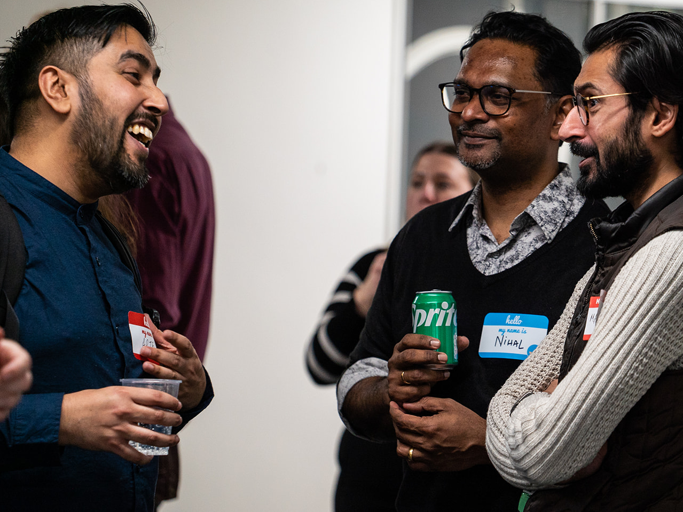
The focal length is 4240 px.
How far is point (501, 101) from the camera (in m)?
6.364
